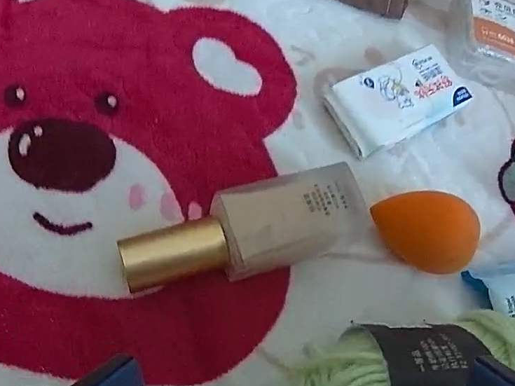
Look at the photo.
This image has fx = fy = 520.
(1) If the bottle seen at (265, 225) shifted slightly right in the frame, would the horizontal distance between the bottle seen at (265, 225) and the gold cap seen at (160, 257) shrink?
Solution: No
(2) To slip past the gold cap seen at (160, 257) without contact, should the gripper travel along the left or right part of the frame?
Solution: Right
